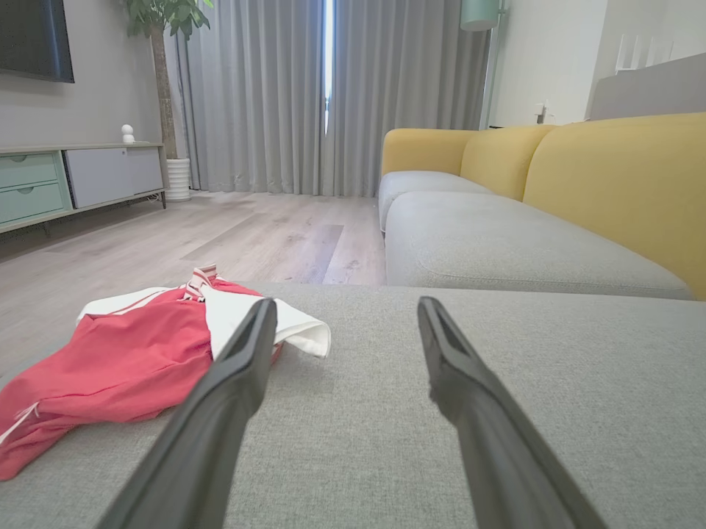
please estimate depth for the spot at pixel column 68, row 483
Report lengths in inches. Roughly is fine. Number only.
8
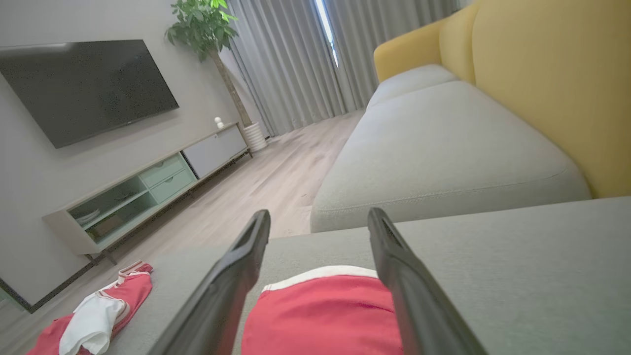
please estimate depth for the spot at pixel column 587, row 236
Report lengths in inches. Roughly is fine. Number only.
10
